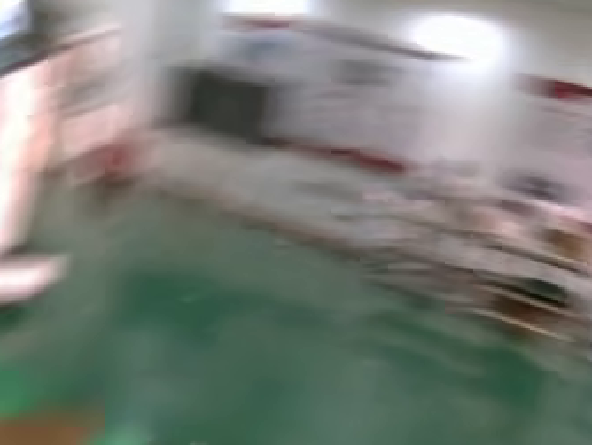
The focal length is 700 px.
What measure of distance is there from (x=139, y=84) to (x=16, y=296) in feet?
11.80

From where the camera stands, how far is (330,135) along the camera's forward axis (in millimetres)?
6130

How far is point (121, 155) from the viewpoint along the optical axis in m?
6.42

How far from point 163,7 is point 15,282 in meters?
3.90

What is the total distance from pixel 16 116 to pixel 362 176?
3.46 m

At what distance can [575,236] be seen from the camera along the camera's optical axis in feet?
17.82

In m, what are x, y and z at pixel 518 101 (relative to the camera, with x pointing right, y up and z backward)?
(1.839, 0.987, -5.750)

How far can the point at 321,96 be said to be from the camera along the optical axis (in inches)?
242.53

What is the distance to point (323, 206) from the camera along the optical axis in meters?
6.12

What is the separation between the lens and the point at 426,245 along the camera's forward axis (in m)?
5.80

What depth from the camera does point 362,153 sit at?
6057mm

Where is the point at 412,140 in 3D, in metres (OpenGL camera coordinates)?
(0.992, 0.682, -5.958)

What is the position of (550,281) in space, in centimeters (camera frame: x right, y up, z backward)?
(204.0, -47.0, -544.6)

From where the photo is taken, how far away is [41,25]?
322.3 cm

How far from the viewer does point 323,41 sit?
20.245ft
